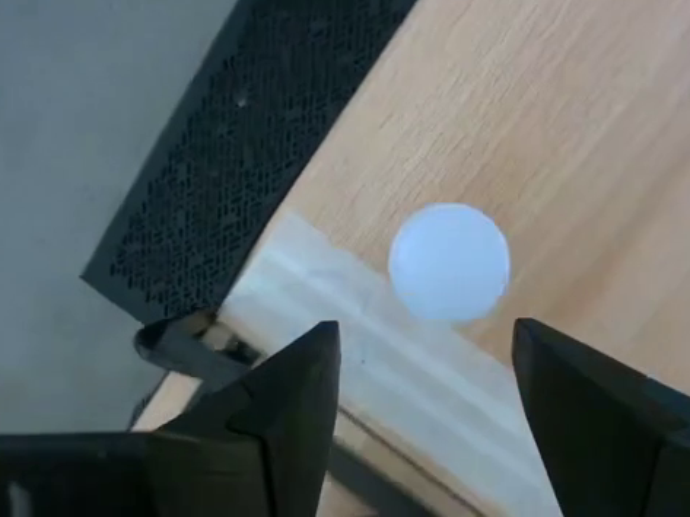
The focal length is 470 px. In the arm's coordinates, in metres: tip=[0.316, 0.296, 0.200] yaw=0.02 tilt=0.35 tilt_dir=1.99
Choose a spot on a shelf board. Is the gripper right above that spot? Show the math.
Shelf board: at (611, 166)
Where the gripper would land: (435, 308)
Gap right in the picture ≈ 0.058 m
Gap up in the picture ≈ 0.048 m
Picture right, in the arm's axes = (cos(yaw), sin(yaw)) = (cos(0.02), sin(0.02)) = (1.000, 0.020)
Picture up, in the arm's axes = (-sin(yaw), cos(yaw)) = (-0.020, 1.000)
Move = gap right × picture right + gap up × picture up = 0.058 × (1.000, 0.020) + 0.048 × (-0.020, 1.000) = (0.057, 0.049) m
Goal = tip + move = (0.316, 0.296) + (0.057, 0.049) = (0.373, 0.345) m
Length of the move = √(0.057² + 0.049²) = 0.075 m
Lined up (within 0.02 m)? 0.075 ≥ 0.02, so no
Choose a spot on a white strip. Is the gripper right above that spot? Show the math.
White strip: at (393, 373)
Where the gripper would land: (435, 308)
Gap right in the picture ≈ -0.015 m
Gap up in the picture ≈ -0.025 m
Picture right, in the arm's axes = (cos(yaw), sin(yaw)) = (cos(0.02), sin(0.02)) = (1.000, 0.020)
Picture up, in the arm's axes = (-sin(yaw), cos(yaw)) = (-0.020, 1.000)
Move = gap right × picture right + gap up × picture up = -0.015 × (1.000, 0.020) + (-0.025) × (-0.020, 1.000) = (-0.014, -0.025) m
Goal = tip + move = (0.316, 0.296) + (-0.014, -0.025) = (0.302, 0.271) m
Length of the move = √((-0.014)² + (-0.025)²) = 0.029 m
Lined up (within 0.02 m)? 0.029 ≥ 0.02, so no
